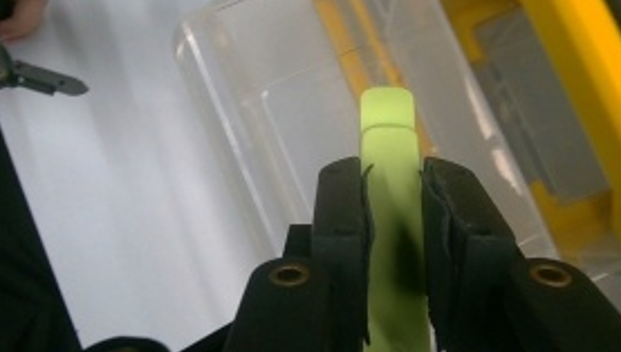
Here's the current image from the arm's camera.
Let me check the distance from the spot at 288,102 to the spot at 54,84. (in millimetres) -> 171 millimeters
How much farther from the viewer is the spot at 50,34 than the spot at 54,84, in millimetres? -> 122 millimeters
Tell me the distance from the camera to the spot at 32,50. (in millimetres) -> 455 millimeters
Need depth of the spot at 471,276 from the camera. (in millimetres) -> 75 millimeters
